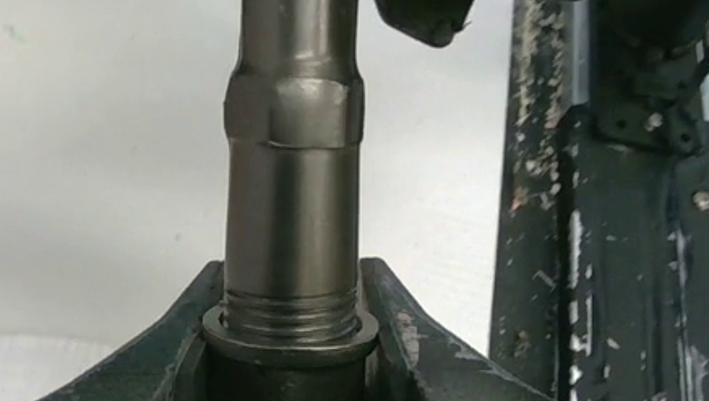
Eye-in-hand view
(1) camera to pixel 116,262 distance pls
In m, please.
Solution: From the viewpoint of this photo, pixel 116,262 is 0.359 metres away.
(2) Need depth of pixel 307,314 from the camera. In m, please.
Solution: Seen from the camera, pixel 307,314 lies at a depth of 0.105 metres.
(3) In terms of depth, which comes first from the camera: pixel 159,346 or pixel 680,43?
Solution: Comparing pixel 159,346 with pixel 680,43, the nearer to the camera is pixel 159,346.
(4) what depth is pixel 545,51 at
In m, please.
Solution: The photo places pixel 545,51 at a depth of 0.485 metres.
(5) Find the distance between pixel 545,51 and pixel 680,43. In m, please.
Solution: The estimated distance from pixel 680,43 to pixel 545,51 is 0.082 metres.
(6) how far is it pixel 116,262 to pixel 159,346
In m, please.
Solution: The real-world distance between pixel 116,262 and pixel 159,346 is approximately 0.281 metres.
(7) From where this photo was taken, how far away is pixel 498,237, in m?
Solution: Relative to the camera, pixel 498,237 sits at a depth of 0.414 metres.
